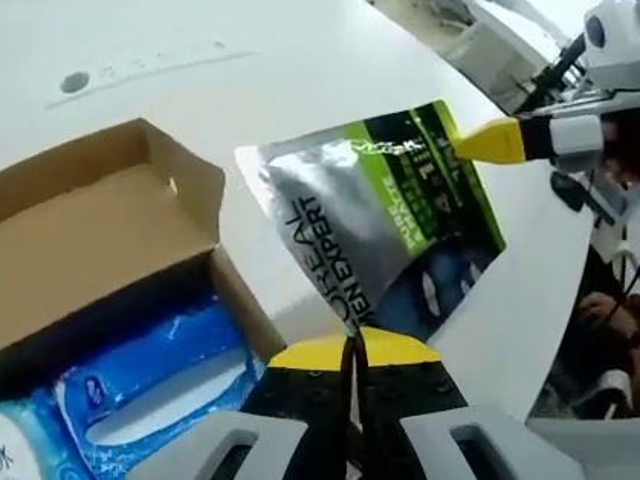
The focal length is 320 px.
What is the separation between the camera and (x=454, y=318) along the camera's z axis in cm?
28.7

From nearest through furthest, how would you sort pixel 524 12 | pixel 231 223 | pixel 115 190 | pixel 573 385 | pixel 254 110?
pixel 115 190 → pixel 231 223 → pixel 254 110 → pixel 573 385 → pixel 524 12

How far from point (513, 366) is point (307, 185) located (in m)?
0.30

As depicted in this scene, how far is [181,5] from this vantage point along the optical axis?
1.351 ft

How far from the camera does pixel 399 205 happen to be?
0.16 m

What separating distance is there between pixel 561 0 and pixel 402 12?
2.35 metres

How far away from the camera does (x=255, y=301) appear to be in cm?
15.4

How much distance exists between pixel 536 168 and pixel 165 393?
62.8 cm

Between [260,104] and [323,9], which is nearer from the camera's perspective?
[260,104]

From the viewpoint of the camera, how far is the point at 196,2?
429mm

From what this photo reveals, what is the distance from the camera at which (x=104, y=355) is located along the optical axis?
142 millimetres

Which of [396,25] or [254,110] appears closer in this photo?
[254,110]

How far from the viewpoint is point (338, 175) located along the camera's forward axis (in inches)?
5.61

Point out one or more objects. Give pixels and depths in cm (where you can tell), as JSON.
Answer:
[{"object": "shoe box", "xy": [40, 249]}, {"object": "table", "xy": [225, 19], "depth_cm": 42.1}]

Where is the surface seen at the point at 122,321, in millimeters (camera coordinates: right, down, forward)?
(-109, 49, 152)

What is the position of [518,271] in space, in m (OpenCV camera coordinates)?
(0.242, 0.047, 0.345)

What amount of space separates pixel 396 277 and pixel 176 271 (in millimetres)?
109

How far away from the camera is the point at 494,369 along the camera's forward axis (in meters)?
0.27
